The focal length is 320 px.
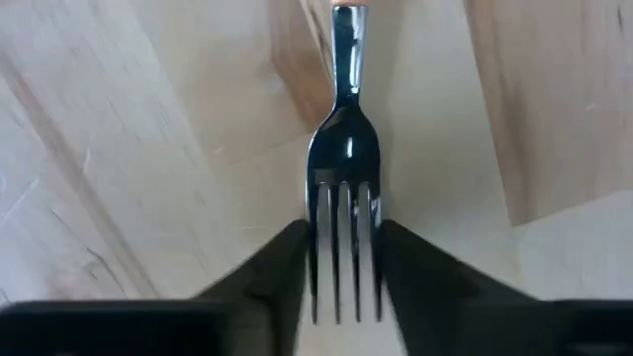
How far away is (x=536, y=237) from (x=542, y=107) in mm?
38

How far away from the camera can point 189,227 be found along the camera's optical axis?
3.37 inches

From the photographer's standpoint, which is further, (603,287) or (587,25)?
(603,287)

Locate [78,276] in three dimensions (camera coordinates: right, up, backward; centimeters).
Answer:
(-7.0, -2.8, -9.2)

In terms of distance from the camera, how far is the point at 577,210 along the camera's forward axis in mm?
90

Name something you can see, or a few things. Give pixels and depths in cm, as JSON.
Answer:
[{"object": "tines", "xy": [344, 268], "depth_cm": 9.3}]

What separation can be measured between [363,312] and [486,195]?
5.0cm

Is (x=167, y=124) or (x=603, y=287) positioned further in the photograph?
(x=603, y=287)

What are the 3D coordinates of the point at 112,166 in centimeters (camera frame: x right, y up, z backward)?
(-5.4, 0.4, -8.2)

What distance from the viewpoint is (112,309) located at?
1.34 inches

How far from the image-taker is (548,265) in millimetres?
96

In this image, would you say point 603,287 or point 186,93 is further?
point 603,287

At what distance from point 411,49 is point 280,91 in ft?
0.103

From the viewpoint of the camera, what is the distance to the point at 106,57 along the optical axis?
0.245ft

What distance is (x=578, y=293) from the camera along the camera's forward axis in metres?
0.100

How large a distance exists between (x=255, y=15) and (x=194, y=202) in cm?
4.8

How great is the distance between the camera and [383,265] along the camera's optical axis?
97 millimetres

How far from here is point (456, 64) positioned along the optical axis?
74 mm
